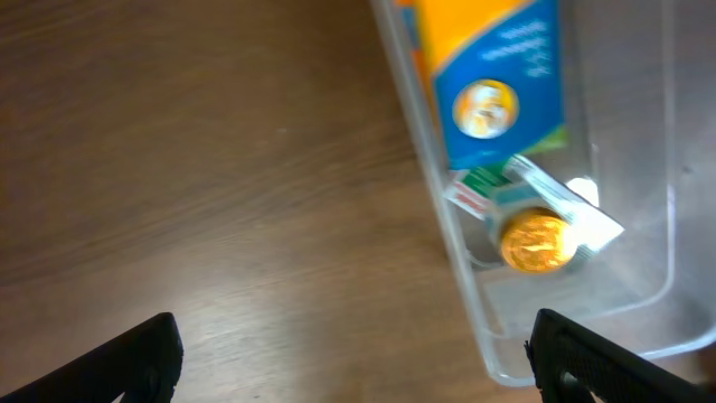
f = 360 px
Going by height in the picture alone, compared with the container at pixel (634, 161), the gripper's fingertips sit lower.
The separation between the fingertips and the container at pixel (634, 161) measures 27.9 cm.
